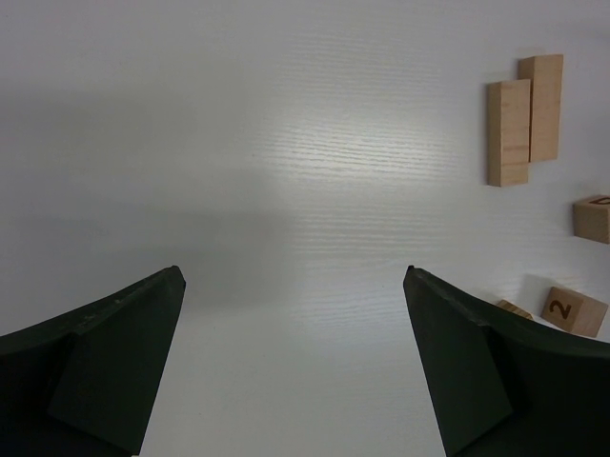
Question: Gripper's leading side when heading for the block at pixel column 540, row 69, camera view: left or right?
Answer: right

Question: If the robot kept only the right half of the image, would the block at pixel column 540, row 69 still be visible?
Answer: yes

